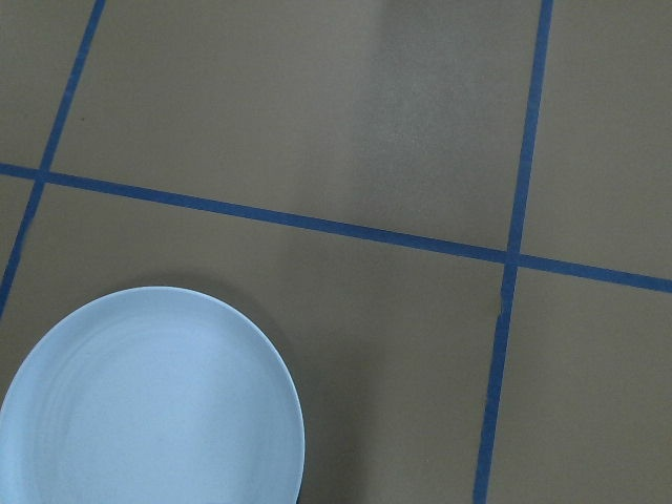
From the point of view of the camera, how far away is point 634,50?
1.363ft

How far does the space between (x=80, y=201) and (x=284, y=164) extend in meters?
0.179

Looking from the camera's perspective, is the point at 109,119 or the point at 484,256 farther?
the point at 109,119

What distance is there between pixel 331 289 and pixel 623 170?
0.257 metres

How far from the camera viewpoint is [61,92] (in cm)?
44.0

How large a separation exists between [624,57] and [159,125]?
40.7 cm

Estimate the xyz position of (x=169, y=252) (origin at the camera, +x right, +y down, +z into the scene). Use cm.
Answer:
(-14.0, 0.2, 40.5)

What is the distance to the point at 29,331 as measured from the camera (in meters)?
0.400

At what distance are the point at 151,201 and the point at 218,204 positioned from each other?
0.059 meters

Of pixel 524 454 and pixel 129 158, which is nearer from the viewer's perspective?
pixel 524 454

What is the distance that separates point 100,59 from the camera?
1.457 feet

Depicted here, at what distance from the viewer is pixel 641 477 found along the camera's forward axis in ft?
1.155

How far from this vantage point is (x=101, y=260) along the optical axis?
0.408 metres

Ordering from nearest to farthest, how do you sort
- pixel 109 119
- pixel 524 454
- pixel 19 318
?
pixel 524 454, pixel 19 318, pixel 109 119

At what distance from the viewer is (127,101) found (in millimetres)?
434

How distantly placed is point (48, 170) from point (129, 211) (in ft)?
0.283

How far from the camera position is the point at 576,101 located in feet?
1.342

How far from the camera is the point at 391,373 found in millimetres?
376

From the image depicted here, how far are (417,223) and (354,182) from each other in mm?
63

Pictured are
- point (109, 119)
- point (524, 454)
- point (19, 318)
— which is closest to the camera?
point (524, 454)

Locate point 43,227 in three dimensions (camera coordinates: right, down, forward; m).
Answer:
(-0.252, -0.020, 0.416)

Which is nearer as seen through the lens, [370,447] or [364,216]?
[370,447]

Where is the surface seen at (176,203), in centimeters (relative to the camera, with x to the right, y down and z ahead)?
(-13.6, -4.0, 41.3)
